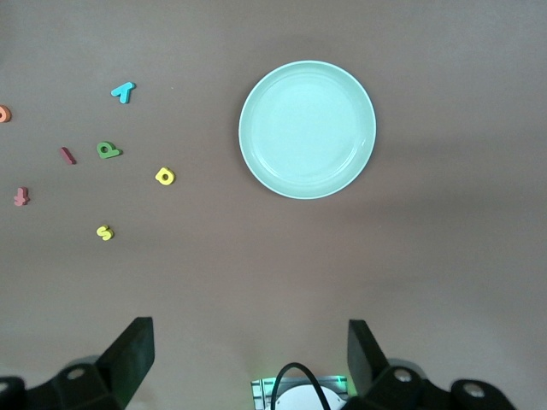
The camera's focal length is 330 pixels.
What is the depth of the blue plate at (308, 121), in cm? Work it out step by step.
True size ≈ 19.8 cm
Edges: (307, 61), (307, 198)
Size in pixels = 198 - 61 = 137 px
Distance = focal length · true size / size in pixels = 330 · 19.8 / 137 = 47.7 cm
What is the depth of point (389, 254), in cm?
57.3
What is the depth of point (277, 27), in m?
0.453
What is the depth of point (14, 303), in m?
0.619
